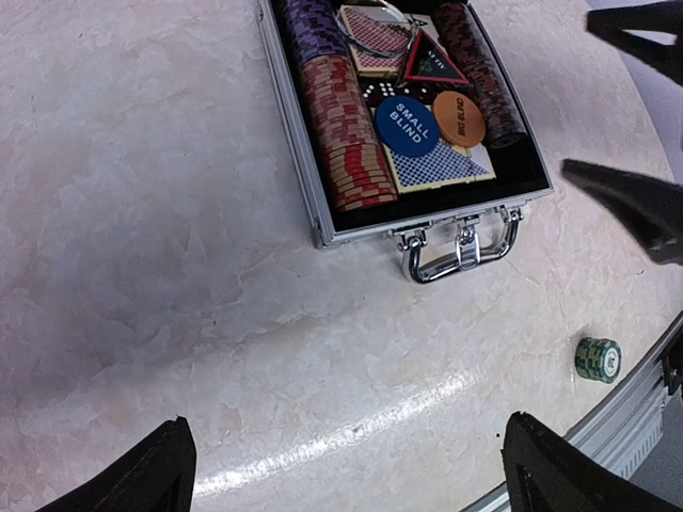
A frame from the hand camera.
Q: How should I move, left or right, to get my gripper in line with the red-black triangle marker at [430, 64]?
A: right
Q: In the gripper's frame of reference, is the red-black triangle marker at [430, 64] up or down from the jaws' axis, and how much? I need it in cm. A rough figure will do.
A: up by 11
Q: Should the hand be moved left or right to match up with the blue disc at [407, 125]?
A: right
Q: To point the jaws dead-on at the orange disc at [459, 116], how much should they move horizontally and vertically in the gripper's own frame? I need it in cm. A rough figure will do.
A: right by 9 / up by 7
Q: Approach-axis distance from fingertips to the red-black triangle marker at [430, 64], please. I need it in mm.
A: 235
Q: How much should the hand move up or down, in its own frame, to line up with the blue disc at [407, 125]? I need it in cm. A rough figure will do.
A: up by 6
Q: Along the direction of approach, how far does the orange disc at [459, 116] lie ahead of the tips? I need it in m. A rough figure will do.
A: 0.22
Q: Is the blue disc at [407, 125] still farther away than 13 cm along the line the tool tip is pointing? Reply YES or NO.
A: YES
